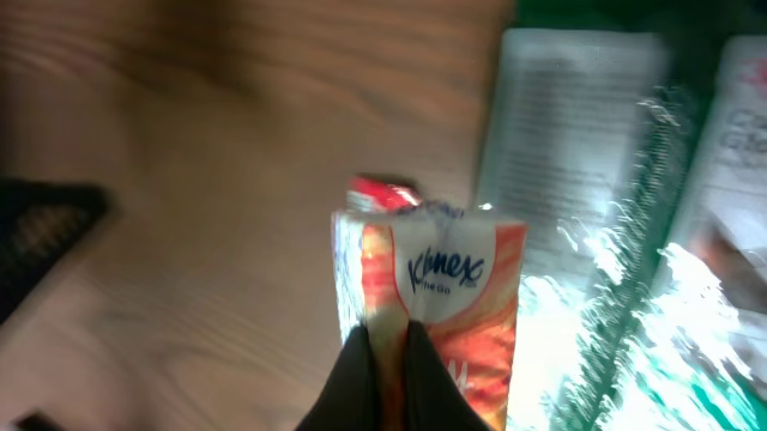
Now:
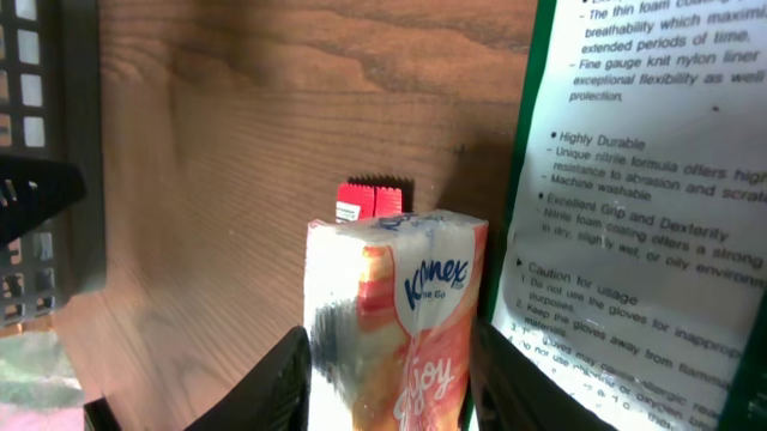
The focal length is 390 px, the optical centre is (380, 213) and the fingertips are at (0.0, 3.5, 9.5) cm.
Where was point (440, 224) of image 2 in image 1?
[454, 215]
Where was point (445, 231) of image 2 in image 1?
[454, 222]
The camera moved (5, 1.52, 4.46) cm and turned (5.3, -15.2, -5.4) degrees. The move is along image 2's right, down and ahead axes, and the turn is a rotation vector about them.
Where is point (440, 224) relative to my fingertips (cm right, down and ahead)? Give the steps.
Same point in image 1: (454, 215)
Lens distortion: small
Corrected for the turn = (454, 215) rotated by (-5.3, 15.2, 5.4) degrees = (568, 266)
Shift in x = 568 - 440 = 128 px
Pixels from centre = 568 - 380 = 188 px
Depth = (focal length * move right - pixels from centre * move ahead) / shift = (390 * 5 - 188 * 4.46) / 128 = (1950 - 838.48) / 128 = 1111.52 / 128 = 8.7 cm
Right of the camera = (x - centre x) * depth / focal length = (440 - 380) * 8.7 / 390 = 1.3 cm
Down from the camera = (y - centre y) * depth / focal length = (224 - 213) * 8.7 / 390 = 0.2 cm
Offset = (right, down, depth) - fingertips = (1.3, 0.2, 8.7) - (0.0, 3.5, 9.5) = (1.3, -3.3, -0.8) cm
Would the fingertips close on that exact spot? no
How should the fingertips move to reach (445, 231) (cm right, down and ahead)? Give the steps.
Same point in image 1: (454, 222)
Lens distortion: small
Corrected for the turn = (454, 222) rotated by (-5.3, 15.2, 5.4) degrees = (568, 274)
Shift in x = 568 - 445 = 123 px
Pixels from centre = 568 - 380 = 188 px
Depth = (focal length * move right - pixels from centre * move ahead) / shift = (390 * 5 - 188 * 4.46) / 123 = (1950 - 838.48) / 123 = 1111.52 / 123 = 9.0 cm
Right of the camera = (x - centre x) * depth / focal length = (445 - 380) * 9.0 / 390 = 1.5 cm
Down from the camera = (y - centre y) * depth / focal length = (231 - 213) * 9.0 / 390 = 0.4 cm
Offset = (right, down, depth) - fingertips = (1.5, 0.4, 9.0) - (0.0, 3.5, 9.5) = (1.5, -3.1, -0.5) cm
Would the fingertips close on that exact spot? no
